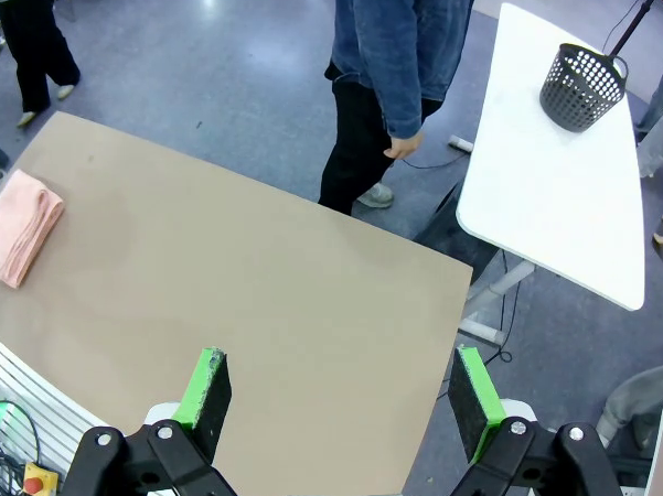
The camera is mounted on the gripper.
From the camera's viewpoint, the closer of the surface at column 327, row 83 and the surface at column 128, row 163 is the surface at column 128, row 163.
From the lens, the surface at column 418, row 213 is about 193 cm away.
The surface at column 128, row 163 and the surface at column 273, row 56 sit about 177 cm from each other.
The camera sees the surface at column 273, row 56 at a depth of 230 cm.
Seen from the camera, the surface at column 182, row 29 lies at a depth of 240 cm.
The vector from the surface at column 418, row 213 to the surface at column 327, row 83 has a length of 98 cm.
